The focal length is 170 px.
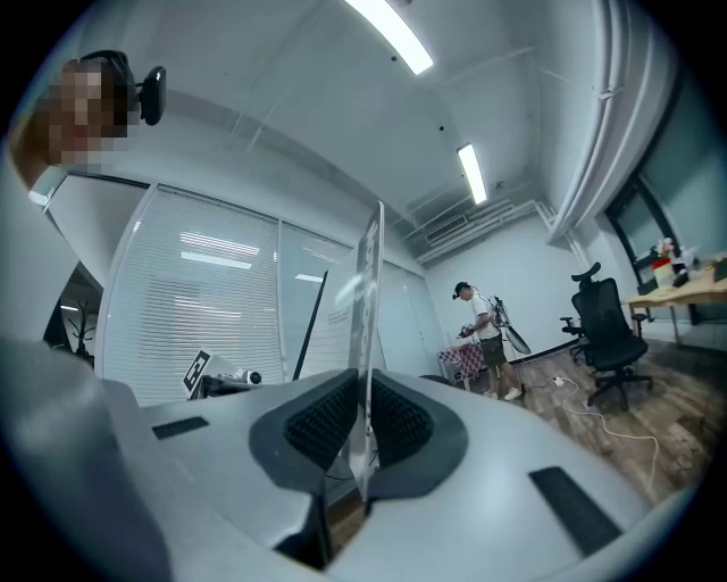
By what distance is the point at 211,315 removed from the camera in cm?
83.3

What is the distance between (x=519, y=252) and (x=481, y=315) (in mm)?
2132

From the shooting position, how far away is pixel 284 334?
114.6 cm

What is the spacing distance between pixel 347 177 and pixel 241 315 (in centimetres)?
237.9

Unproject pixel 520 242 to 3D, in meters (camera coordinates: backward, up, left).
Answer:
(-2.673, 0.886, -3.176)

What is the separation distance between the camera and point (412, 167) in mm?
2257

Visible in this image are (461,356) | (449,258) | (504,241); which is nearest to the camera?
(461,356)

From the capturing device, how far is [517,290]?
264.3 cm

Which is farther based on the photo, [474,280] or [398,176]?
[474,280]

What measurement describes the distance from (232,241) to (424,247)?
3738 mm

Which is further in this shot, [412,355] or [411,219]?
[411,219]

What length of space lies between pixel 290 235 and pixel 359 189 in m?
1.666

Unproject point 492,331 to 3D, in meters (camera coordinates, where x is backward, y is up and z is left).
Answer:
(-1.747, -0.541, -1.558)

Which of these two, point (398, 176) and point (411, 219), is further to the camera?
point (411, 219)

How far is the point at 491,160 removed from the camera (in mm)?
2037

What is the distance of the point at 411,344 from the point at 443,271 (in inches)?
86.37

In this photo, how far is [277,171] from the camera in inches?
66.40

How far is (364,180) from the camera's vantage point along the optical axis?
7.779ft

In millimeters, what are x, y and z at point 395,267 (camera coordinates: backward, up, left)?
(-2930, 329, -565)

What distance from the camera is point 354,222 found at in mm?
2476

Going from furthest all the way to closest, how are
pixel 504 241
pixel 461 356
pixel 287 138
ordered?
pixel 504 241 > pixel 461 356 > pixel 287 138

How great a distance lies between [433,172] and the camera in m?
2.363

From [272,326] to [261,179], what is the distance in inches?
60.20
